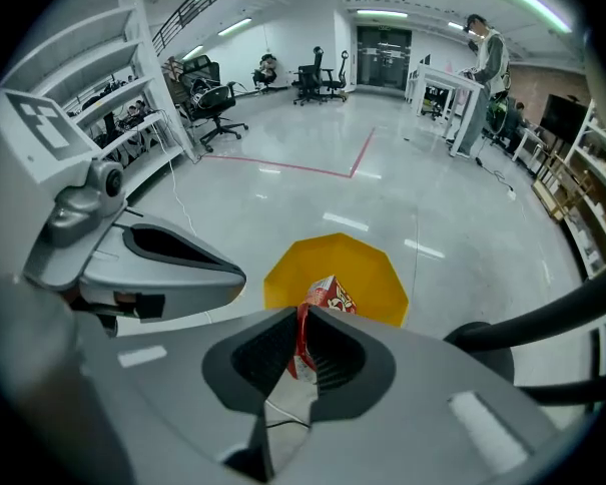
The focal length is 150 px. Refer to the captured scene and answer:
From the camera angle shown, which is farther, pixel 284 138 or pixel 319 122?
pixel 319 122

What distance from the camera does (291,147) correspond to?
1.14m

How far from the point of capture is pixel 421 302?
43.3cm

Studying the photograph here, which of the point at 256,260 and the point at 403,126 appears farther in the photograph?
the point at 403,126

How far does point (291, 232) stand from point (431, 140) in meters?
1.93

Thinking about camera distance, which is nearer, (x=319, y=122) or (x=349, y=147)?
(x=349, y=147)

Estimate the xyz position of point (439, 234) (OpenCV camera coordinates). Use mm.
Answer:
(635, -27, 561)

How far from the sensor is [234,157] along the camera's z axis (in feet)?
3.80

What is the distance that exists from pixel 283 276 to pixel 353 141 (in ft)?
4.45

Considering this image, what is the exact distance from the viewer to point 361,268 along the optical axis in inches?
12.09

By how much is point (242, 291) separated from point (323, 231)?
1.290 ft

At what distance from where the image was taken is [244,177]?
0.94 m

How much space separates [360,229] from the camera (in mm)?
624

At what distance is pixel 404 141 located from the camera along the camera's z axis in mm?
1125

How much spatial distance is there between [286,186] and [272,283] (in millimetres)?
697

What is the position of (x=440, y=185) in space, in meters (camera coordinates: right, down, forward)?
(0.905, -0.362, 0.746)

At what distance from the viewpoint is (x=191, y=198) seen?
2.900ft

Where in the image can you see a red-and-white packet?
(325, 296)
